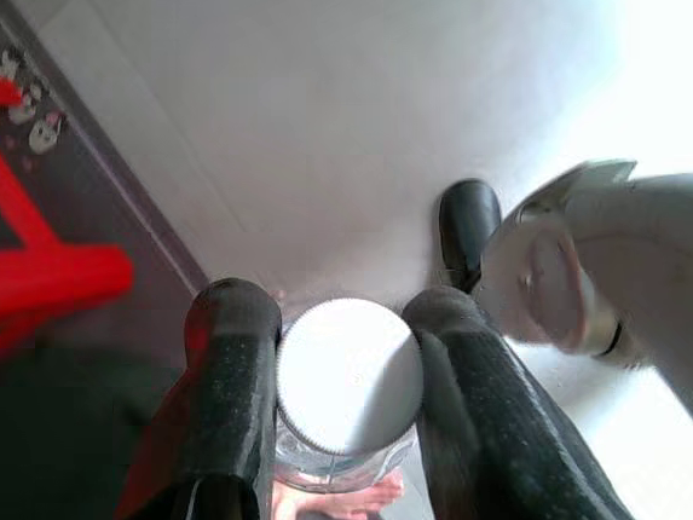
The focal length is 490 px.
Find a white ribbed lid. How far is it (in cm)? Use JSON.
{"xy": [350, 380], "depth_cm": 8.3}
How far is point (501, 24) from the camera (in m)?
0.545
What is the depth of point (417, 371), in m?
0.084
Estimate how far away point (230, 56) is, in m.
0.613
